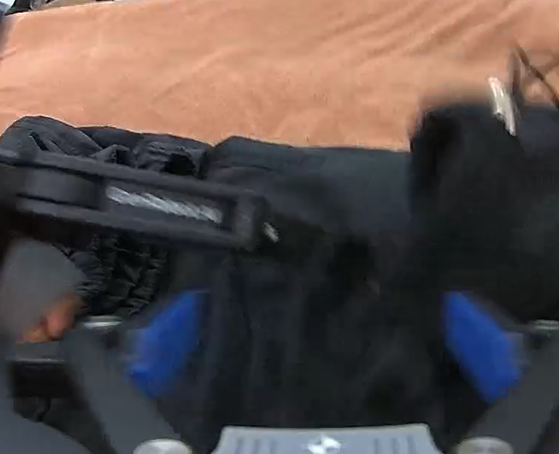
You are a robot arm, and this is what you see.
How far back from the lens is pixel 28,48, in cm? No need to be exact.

73 centimetres

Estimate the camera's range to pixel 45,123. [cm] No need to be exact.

42 centimetres

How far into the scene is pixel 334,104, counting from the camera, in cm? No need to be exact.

43 centimetres

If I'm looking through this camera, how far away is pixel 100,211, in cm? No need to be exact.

17 centimetres

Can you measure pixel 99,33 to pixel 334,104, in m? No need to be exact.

0.41 metres

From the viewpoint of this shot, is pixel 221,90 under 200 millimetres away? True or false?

false

